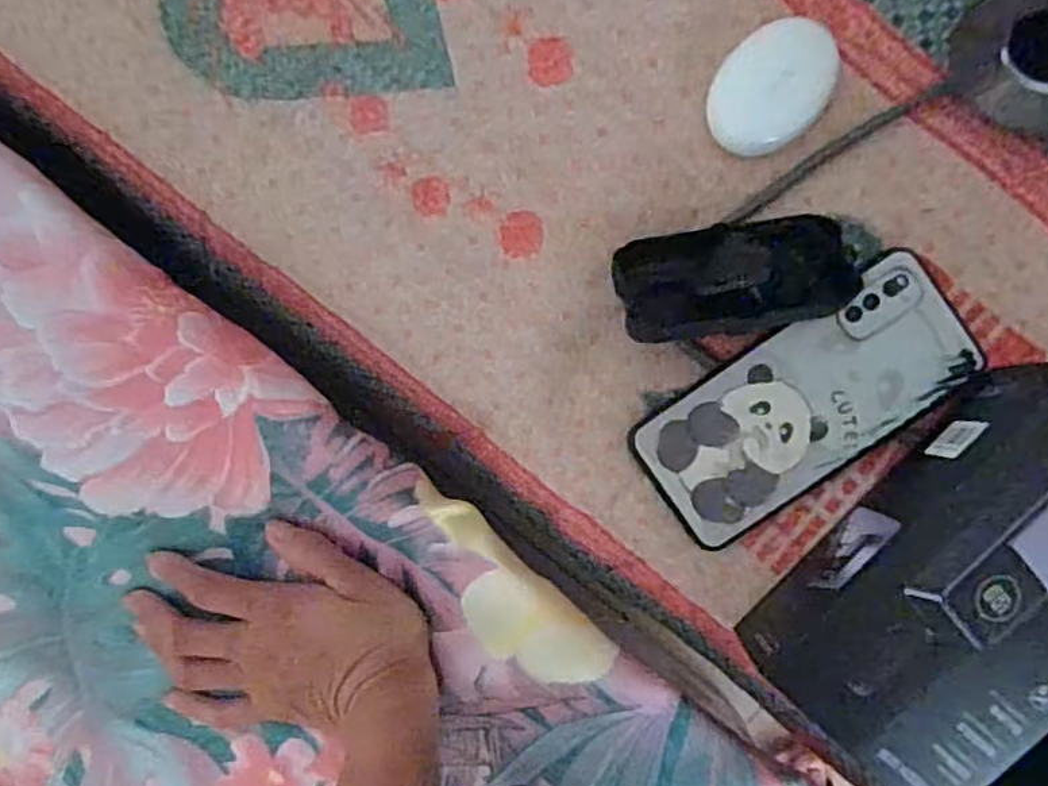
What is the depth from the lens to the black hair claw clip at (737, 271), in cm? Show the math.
Opposite edges: (614, 292), (860, 261)
Real span across the line of sight ≈ 11.9 cm
Span in the image = √((860 - 614)² + (292 - 261)²) = 248 px
Focal length ≈ 770 px
Distance from the camera = focal length · real span / span in the image = 770 · 11.9 / 248 = 36.9 cm
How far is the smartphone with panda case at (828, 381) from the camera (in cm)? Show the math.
Opposite edges: (663, 499), (949, 302)
Real span across the line of sight ≈ 17.4 cm
Span in the image = √((949 - 663)² + (499 - 302)²) = 347 px
Distance from the camera = focal length · real span / span in the image = 770 · 17.4 / 347 = 38.6 cm
